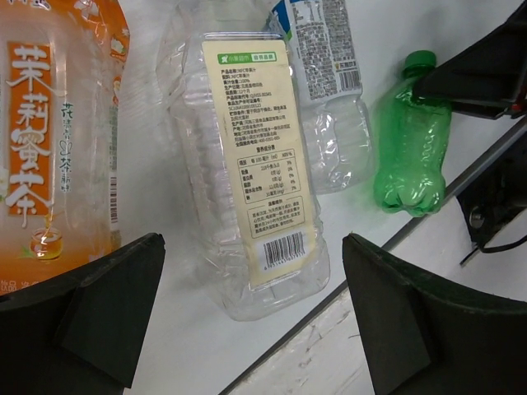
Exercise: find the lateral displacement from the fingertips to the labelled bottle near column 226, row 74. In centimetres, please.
Left 1.5 cm
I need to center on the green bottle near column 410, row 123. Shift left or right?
Right
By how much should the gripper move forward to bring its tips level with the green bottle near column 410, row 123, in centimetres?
16.3 cm
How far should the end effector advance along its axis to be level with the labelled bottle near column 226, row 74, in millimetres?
80 mm
